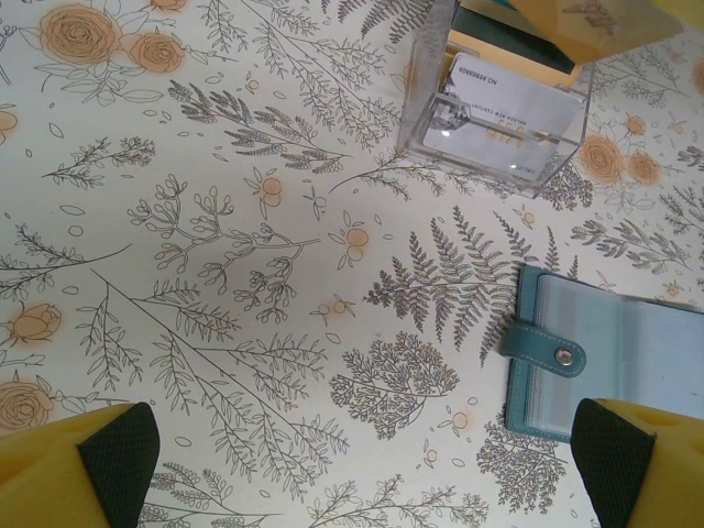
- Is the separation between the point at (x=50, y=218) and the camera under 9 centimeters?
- No
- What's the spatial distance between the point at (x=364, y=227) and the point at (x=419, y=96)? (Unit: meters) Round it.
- 0.09 meters
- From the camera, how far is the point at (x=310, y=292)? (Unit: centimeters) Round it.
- 24 centimeters
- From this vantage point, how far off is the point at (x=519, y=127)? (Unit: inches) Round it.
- 11 inches
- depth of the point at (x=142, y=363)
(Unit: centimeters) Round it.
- 21 centimeters
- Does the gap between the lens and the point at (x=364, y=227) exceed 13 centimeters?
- Yes
